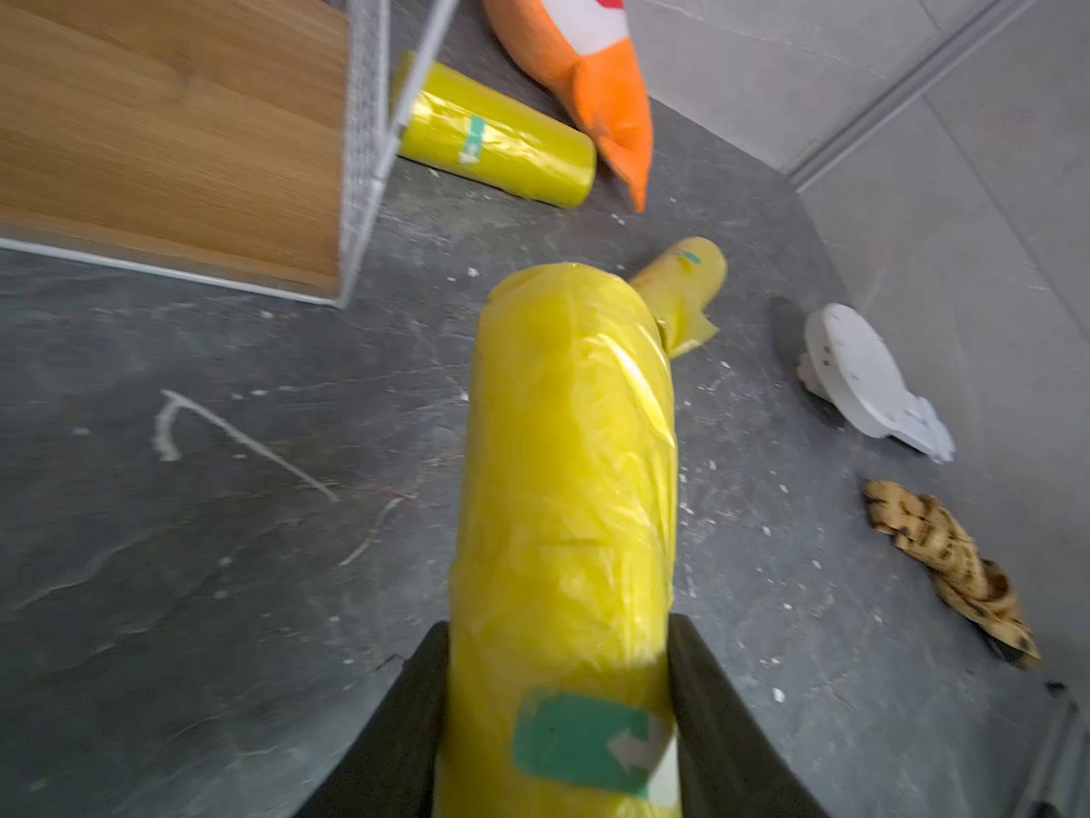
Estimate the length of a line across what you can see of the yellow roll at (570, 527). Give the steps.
Physical size ≈ 4.2 cm
Edge pixels: (461, 519), (676, 536)
Size in the image = sqrt((676 - 461)^2 + (536 - 519)^2) = 216 px
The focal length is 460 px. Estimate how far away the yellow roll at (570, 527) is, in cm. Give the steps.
Distance = focal length * physical size / size in the image = 460 * 4.2 / 216 = 8.9 cm
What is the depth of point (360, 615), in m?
0.17
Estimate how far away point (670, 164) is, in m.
0.50
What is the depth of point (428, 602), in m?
0.19
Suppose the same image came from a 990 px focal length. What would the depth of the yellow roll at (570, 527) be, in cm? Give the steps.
Distance = focal length * physical size / size in the image = 990 * 4.2 / 216 = 19.2 cm
